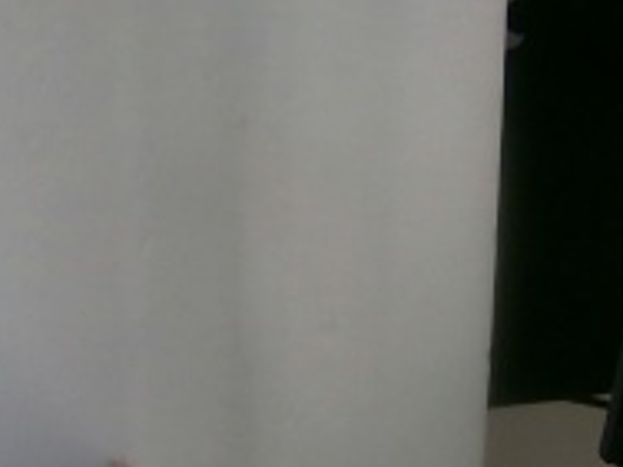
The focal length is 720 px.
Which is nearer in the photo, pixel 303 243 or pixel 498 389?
pixel 303 243

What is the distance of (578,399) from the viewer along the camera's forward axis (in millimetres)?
403

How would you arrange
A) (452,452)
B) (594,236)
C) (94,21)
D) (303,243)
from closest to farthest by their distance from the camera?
(94,21)
(303,243)
(452,452)
(594,236)

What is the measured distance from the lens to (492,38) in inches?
10.41

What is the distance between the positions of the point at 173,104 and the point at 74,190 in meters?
0.048

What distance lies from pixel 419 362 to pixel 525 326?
12.7cm

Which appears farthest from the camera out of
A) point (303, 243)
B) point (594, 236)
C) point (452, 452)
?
point (594, 236)

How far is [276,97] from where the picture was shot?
0.259 meters

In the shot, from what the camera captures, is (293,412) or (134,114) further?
(293,412)

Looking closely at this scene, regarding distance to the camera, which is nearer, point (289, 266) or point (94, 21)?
point (94, 21)

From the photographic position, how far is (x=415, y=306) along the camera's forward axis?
0.280m

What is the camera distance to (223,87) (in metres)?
0.256

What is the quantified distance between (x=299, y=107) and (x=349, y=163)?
0.027 metres

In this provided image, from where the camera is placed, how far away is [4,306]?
0.261 meters

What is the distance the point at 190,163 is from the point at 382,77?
73 mm

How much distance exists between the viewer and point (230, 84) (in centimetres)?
25.6

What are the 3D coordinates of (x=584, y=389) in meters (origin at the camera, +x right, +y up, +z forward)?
(0.140, -0.082, 0.400)

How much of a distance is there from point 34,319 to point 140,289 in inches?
1.71

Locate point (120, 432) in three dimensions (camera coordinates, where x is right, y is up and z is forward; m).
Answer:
(-0.076, -0.080, 0.276)

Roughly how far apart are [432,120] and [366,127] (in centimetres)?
2.3

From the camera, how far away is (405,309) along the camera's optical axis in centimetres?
28.0

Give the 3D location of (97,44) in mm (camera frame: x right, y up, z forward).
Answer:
(-75, 66, 248)

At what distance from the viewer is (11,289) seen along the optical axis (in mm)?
260
